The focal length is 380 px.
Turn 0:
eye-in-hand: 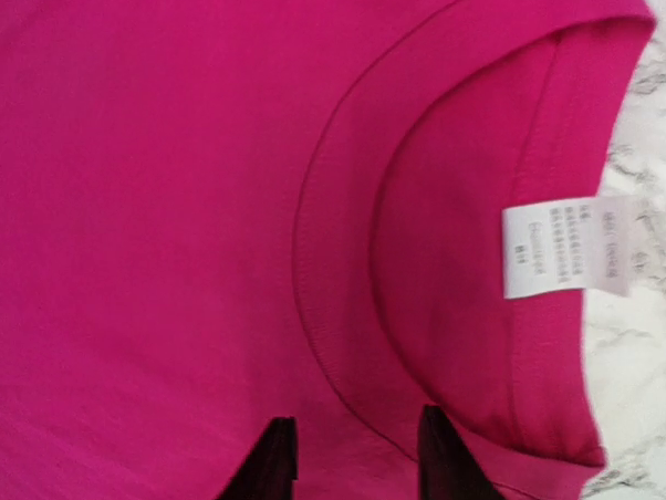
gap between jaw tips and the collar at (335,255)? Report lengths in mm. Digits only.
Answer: 50
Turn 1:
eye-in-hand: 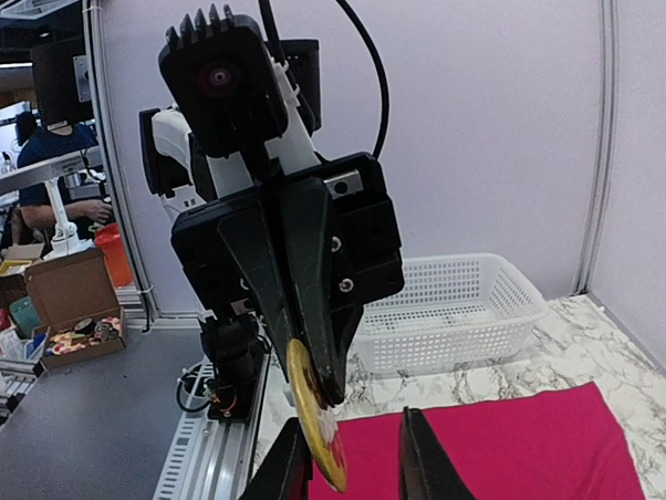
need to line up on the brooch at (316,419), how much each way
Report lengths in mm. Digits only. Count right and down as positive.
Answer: [-7, -14]
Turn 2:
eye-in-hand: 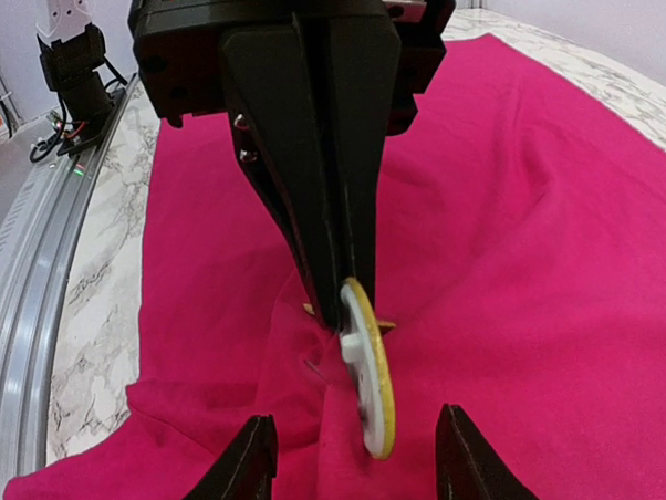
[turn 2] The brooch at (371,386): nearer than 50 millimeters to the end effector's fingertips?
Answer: yes
